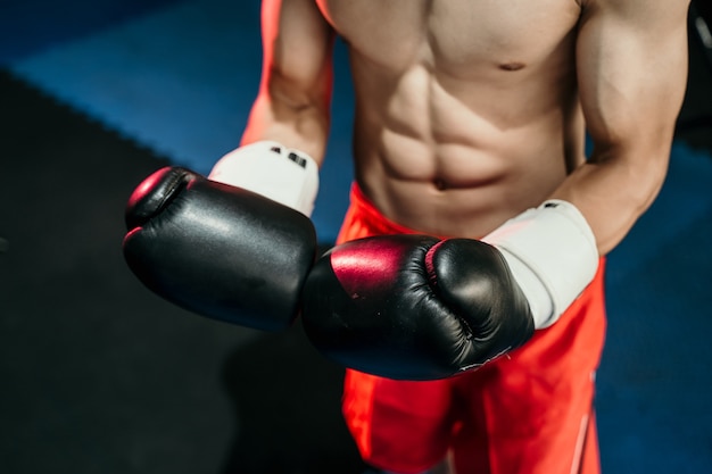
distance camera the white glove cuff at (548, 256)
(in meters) Approximately 1.109 m.
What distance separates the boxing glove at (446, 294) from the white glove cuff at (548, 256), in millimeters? Approximately 146 mm.
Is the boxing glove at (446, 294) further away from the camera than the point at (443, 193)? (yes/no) No.
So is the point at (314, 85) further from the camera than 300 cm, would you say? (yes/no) No.
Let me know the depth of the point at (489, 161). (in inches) Approximately 50.4 in.
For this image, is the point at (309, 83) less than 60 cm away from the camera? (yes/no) No.
